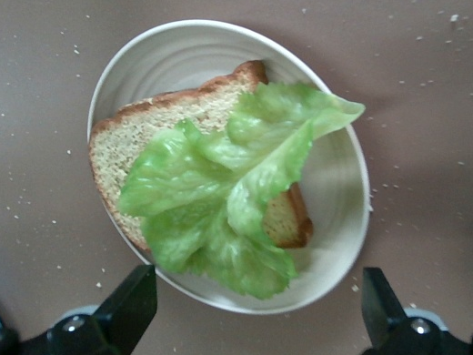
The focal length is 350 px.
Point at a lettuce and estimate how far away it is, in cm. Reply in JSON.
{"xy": [199, 188], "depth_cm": 18.6}
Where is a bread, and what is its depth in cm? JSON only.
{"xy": [118, 138], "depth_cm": 23.0}
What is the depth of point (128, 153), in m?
0.23
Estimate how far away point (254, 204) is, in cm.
17.2
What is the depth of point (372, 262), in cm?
23.2
